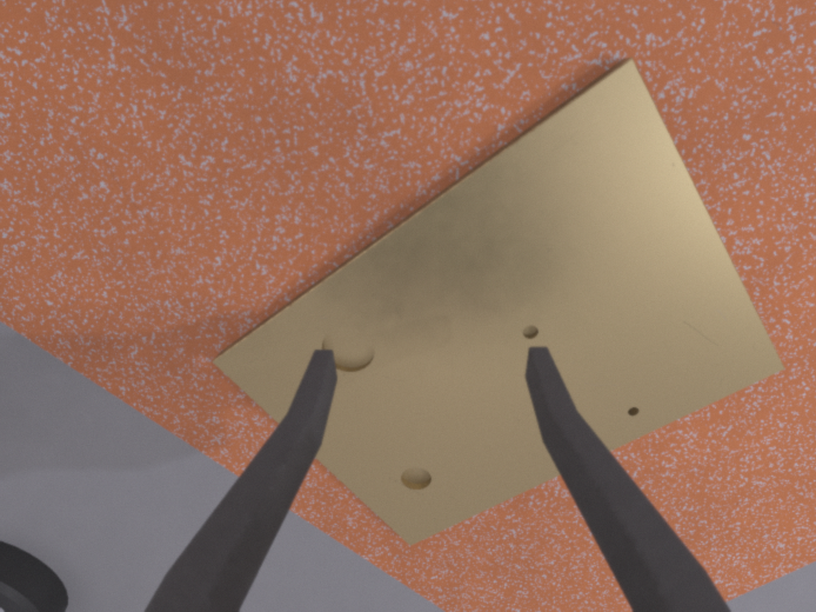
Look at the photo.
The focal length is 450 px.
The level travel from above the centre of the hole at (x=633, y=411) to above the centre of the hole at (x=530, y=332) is 6.3 centimetres.
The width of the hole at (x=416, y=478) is 1.5 centimetres.
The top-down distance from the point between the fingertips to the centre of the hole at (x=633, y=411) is 10.0 centimetres.
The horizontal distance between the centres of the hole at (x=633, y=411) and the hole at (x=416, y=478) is 10.6 centimetres.
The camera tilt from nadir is 26°.
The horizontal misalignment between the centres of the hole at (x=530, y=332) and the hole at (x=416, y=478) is 9.6 centimetres.
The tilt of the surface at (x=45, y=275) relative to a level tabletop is 0°.
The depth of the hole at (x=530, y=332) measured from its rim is 0.3 centimetres.
